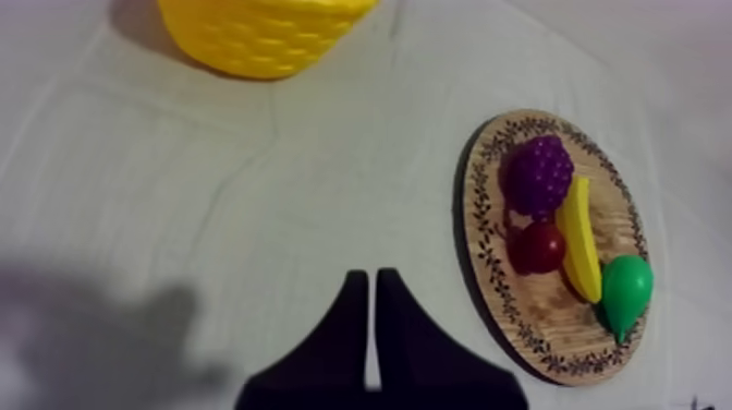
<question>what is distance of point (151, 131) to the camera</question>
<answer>30 cm</answer>
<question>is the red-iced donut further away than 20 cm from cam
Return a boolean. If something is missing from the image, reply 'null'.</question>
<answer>null</answer>
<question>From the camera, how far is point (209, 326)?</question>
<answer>27 cm</answer>
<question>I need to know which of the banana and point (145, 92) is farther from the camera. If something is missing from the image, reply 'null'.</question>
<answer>The banana</answer>
